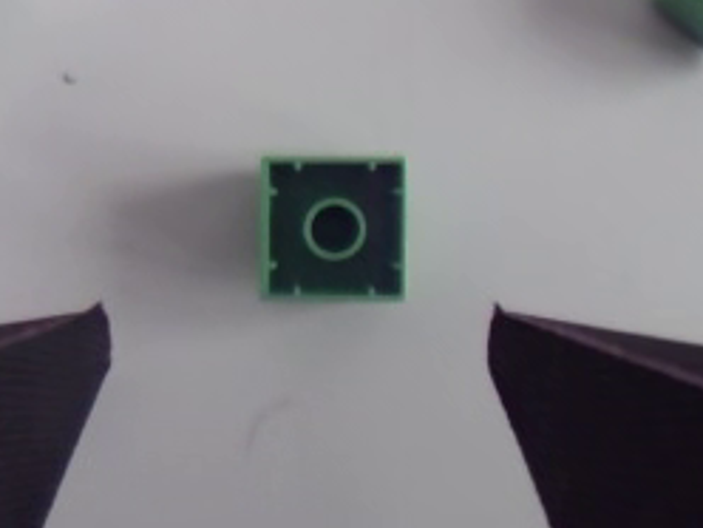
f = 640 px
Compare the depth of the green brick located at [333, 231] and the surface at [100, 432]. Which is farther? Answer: surface at [100, 432]
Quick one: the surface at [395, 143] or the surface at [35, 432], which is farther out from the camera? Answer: surface at [395, 143]
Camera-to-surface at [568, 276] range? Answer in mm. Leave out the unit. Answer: 164
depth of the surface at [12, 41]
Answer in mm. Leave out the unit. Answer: 151
